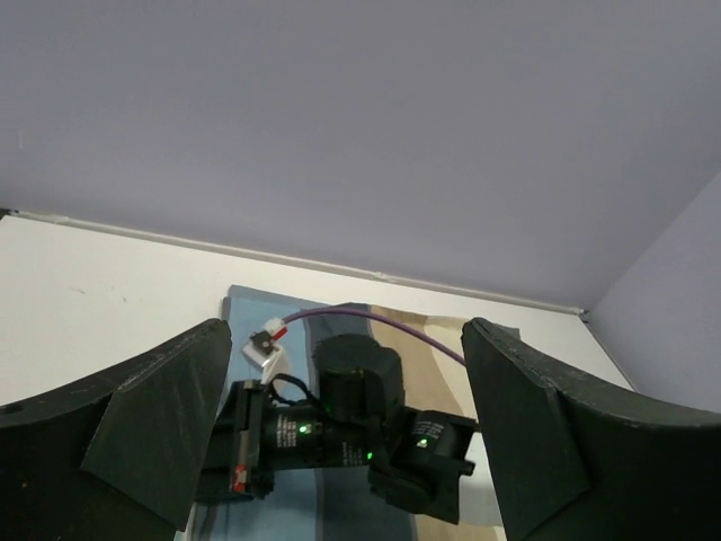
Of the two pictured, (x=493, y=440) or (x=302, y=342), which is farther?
(x=302, y=342)

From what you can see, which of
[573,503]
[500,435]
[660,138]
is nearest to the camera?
[573,503]

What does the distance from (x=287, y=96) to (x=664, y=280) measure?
2.699 ft

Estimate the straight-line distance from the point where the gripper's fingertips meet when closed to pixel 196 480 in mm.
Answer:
64

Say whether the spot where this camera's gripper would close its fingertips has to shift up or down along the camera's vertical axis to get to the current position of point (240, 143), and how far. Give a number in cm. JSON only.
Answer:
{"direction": "up", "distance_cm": 21.4}

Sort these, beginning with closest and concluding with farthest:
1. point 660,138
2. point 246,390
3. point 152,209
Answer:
point 246,390 → point 152,209 → point 660,138

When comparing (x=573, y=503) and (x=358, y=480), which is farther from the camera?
(x=358, y=480)

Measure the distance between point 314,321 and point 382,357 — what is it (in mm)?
318

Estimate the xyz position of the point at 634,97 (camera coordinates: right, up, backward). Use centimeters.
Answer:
(43.8, 29.0, -70.5)

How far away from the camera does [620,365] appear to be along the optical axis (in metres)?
0.932

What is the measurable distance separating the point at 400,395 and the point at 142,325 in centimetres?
36.5

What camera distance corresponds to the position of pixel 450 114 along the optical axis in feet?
2.216

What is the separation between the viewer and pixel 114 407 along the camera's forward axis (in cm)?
8.2

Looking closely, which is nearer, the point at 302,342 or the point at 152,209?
the point at 302,342

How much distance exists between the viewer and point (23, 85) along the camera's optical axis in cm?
55.6

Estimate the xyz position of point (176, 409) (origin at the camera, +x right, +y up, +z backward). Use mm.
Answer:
(-47, -33, -109)

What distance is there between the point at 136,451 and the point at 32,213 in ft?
2.406

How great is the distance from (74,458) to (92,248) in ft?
2.169

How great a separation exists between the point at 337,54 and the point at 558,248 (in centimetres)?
58.5

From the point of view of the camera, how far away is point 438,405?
0.630 meters

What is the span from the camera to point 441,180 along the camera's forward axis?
75.0 centimetres

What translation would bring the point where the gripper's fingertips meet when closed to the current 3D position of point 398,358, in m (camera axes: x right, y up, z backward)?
(0.035, -0.052, -0.219)

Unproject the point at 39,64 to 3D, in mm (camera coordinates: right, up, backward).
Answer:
(-404, 265, -545)

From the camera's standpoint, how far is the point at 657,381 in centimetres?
88.1

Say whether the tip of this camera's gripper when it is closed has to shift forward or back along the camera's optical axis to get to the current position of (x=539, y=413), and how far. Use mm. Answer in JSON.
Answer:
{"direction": "back", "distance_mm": 61}

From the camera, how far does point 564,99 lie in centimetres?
68.8

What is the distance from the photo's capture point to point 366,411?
0.361 m
